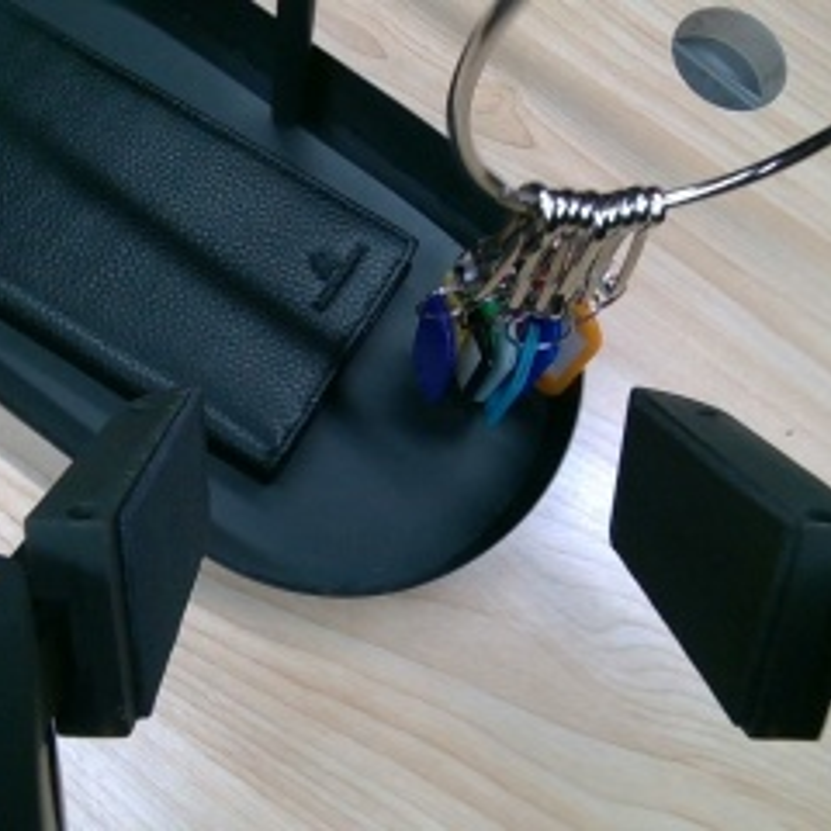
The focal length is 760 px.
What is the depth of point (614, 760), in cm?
24.0
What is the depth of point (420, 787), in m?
0.23
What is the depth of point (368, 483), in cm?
25.0
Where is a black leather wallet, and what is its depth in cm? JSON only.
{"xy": [122, 226], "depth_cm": 24.2}
